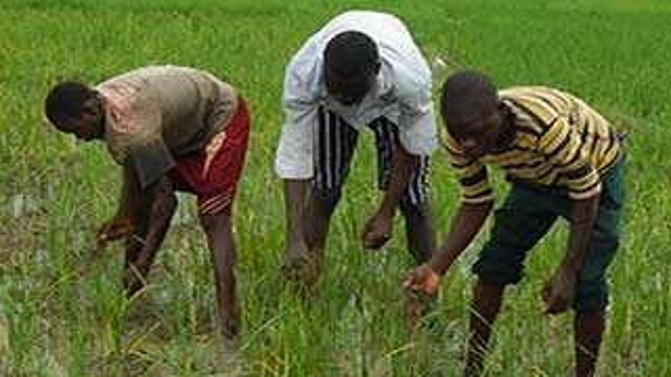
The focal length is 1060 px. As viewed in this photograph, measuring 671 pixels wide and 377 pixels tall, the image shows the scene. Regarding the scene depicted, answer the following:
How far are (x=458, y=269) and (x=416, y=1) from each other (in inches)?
682

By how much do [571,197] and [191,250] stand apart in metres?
1.93

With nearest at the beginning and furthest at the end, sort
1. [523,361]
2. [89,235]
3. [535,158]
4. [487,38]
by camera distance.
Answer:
[535,158]
[523,361]
[89,235]
[487,38]

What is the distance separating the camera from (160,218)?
359cm

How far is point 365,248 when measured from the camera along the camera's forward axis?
3.76m

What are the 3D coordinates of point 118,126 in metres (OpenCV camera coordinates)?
(-0.67, -0.19, 3.39)

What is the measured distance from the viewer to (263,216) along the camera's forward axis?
4600 millimetres

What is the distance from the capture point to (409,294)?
10.5ft

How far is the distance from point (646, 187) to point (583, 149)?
2576mm

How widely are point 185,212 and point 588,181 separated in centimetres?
276

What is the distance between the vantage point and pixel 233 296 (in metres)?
3.65

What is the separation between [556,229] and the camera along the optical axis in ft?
14.5

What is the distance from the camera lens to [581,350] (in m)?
3.06

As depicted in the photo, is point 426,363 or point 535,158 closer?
point 535,158

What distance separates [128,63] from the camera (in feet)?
29.2

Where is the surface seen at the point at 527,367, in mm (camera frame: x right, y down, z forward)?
(585, 547, 3191)

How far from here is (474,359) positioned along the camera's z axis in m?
3.29

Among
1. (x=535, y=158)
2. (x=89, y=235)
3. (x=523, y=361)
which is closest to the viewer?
(x=535, y=158)

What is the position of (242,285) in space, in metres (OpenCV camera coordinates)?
(-0.34, 0.36, 3.93)

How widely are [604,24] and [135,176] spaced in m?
12.9

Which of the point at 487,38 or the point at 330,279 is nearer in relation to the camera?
the point at 330,279

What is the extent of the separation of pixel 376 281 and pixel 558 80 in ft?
16.9

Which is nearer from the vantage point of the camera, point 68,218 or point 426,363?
point 426,363
